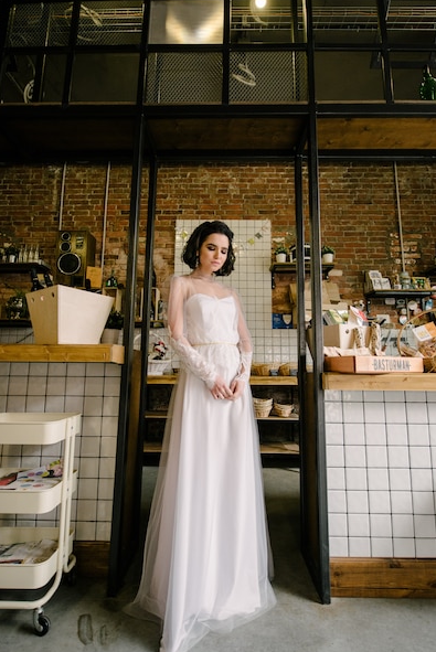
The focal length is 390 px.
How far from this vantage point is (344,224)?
16.9ft

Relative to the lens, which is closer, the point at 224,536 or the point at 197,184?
the point at 224,536

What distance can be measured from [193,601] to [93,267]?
4053 mm

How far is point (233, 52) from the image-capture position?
2.30 metres

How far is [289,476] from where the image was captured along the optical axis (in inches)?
158

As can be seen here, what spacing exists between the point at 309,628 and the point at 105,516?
1.09 m

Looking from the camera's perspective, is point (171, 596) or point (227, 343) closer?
point (171, 596)

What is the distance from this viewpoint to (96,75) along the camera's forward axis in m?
4.78

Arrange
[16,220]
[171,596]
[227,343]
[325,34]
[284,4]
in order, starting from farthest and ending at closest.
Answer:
[16,220] → [325,34] → [284,4] → [227,343] → [171,596]

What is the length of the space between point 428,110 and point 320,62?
3.15 m

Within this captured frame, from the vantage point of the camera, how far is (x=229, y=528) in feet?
5.84

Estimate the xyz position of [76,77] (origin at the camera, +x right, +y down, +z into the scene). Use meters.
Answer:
(-1.76, -3.10, 4.85)

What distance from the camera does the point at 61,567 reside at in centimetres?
175

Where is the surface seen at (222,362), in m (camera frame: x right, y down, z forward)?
(0.02, 0.18, 1.93)

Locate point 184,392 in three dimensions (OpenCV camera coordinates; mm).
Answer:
(-159, 318, 1892)

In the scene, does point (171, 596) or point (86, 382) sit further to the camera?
point (86, 382)

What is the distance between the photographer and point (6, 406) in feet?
7.01

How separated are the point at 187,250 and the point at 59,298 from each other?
721 millimetres

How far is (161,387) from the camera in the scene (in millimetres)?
4786

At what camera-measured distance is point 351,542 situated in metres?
1.94

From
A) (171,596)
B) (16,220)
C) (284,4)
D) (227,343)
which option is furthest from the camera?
(16,220)

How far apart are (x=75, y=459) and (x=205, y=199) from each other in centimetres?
398

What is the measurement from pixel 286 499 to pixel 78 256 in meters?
3.57
